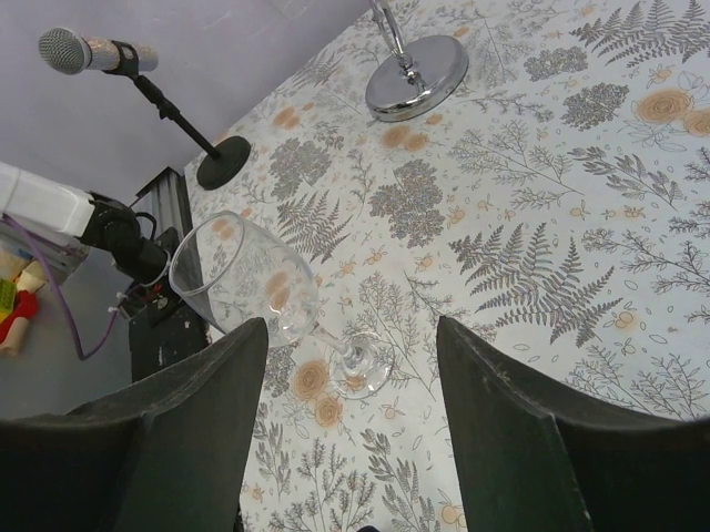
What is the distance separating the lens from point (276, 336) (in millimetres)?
295

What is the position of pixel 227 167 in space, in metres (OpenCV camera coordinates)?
(-0.218, -0.176, 0.744)

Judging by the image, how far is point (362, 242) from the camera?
0.493m

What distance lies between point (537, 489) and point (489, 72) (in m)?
0.559

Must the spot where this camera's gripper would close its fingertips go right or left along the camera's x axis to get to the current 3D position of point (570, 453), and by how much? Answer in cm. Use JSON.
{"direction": "right", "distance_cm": 3.0}

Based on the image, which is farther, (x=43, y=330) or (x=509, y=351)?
(x=43, y=330)

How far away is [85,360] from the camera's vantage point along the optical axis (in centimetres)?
68.0

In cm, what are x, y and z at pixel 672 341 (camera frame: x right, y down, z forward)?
(21.3, 4.8, 28.9)

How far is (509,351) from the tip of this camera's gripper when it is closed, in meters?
0.234

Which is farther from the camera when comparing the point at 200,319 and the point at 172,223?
the point at 172,223

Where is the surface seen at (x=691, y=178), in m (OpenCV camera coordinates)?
(0.265, -0.072, 0.339)

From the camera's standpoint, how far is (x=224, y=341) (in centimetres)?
11.6

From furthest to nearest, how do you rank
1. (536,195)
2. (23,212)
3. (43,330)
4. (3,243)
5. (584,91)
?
1. (3,243)
2. (43,330)
3. (23,212)
4. (584,91)
5. (536,195)

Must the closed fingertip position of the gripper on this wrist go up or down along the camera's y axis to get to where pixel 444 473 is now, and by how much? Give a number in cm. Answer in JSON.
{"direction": "down", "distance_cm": 13.1}

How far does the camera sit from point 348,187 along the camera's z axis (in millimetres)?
558

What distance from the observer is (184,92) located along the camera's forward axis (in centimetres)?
82.3

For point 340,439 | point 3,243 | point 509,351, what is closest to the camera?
point 509,351

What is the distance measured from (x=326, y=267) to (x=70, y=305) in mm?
600

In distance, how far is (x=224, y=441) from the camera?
0.101m

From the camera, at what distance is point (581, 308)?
1.088ft

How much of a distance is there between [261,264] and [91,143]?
2.449 ft

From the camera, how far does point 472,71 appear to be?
1.811 ft

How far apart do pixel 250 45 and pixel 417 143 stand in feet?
1.561

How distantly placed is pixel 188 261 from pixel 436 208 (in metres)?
0.269

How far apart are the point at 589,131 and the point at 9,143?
3.035ft

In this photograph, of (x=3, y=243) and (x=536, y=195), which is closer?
(x=536, y=195)

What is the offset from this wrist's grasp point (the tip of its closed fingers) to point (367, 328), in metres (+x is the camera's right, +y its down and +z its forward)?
(0.013, 0.037, 0.278)
